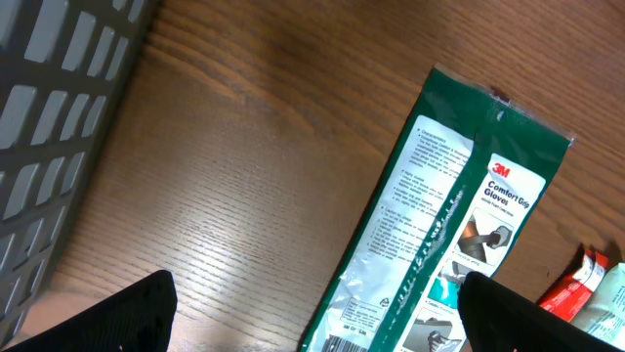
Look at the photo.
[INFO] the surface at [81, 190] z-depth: 0.224 metres.
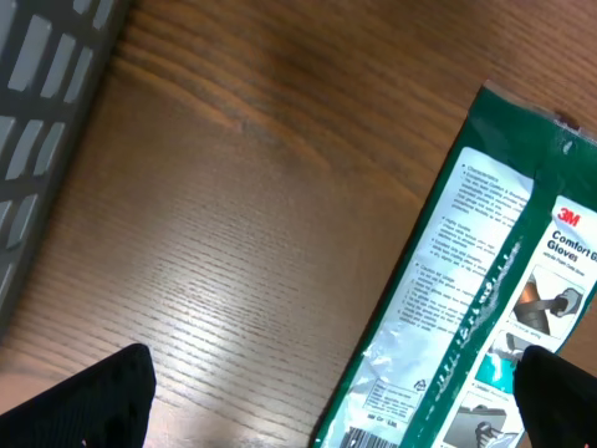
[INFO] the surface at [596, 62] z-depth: 0.246 metres.
